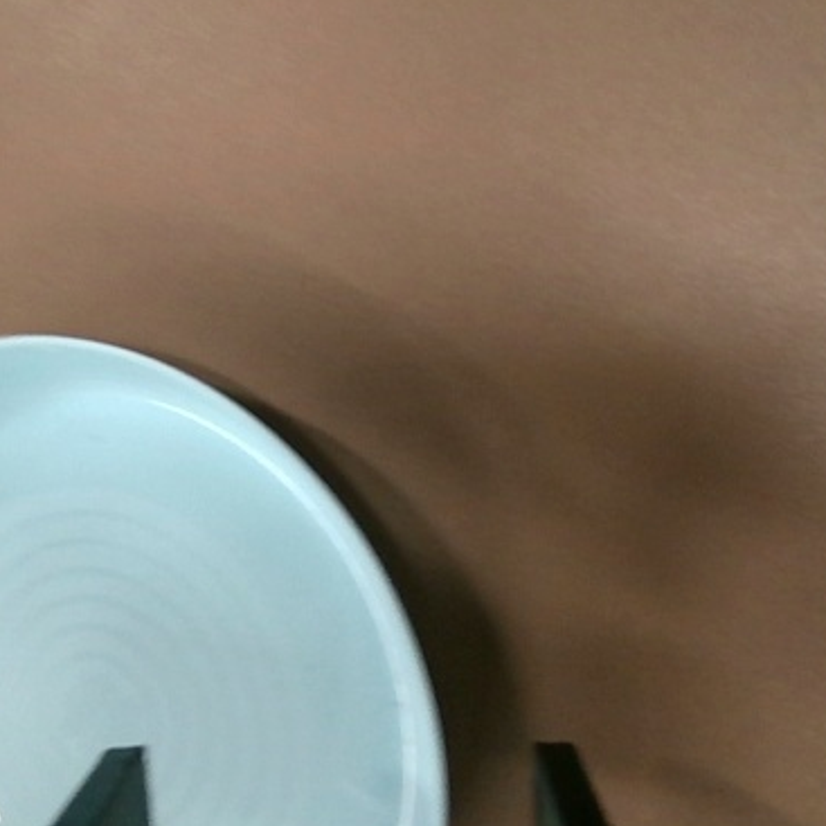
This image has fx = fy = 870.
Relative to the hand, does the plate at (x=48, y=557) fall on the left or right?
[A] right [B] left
B

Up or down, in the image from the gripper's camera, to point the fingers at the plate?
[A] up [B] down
A

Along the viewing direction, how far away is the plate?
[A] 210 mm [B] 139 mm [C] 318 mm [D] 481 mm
A

